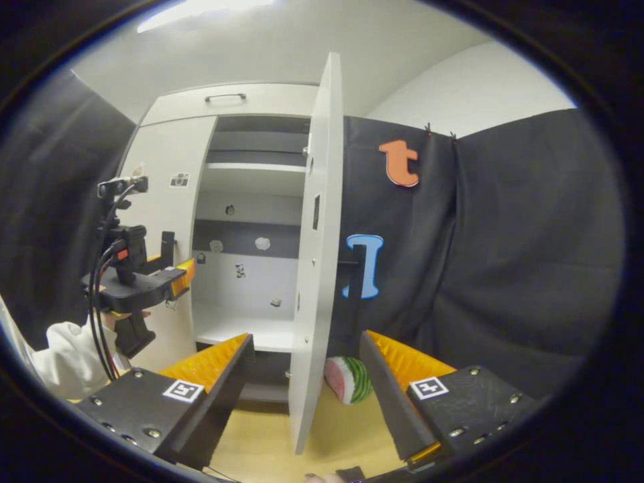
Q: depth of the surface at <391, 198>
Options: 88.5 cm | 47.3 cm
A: 88.5 cm
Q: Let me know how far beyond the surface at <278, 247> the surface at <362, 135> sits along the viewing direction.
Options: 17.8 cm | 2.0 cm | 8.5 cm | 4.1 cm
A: 17.8 cm
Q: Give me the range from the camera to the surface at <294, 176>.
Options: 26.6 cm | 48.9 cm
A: 48.9 cm
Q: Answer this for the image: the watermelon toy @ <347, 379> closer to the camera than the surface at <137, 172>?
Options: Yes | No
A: No
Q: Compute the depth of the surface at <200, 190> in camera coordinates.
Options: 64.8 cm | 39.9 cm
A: 64.8 cm
